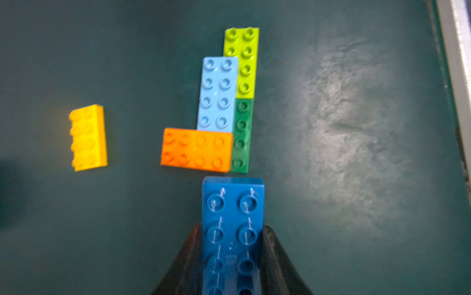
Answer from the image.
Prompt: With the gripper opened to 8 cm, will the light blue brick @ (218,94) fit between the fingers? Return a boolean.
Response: True

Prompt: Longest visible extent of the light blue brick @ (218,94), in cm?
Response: ~6.3 cm.

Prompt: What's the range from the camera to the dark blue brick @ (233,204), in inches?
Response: ~3.2 in.

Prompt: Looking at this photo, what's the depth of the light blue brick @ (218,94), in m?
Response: ~0.146 m.

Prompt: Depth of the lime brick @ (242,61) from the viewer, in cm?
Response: ~15.4 cm.

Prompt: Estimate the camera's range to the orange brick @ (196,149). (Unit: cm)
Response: ~14.5 cm.

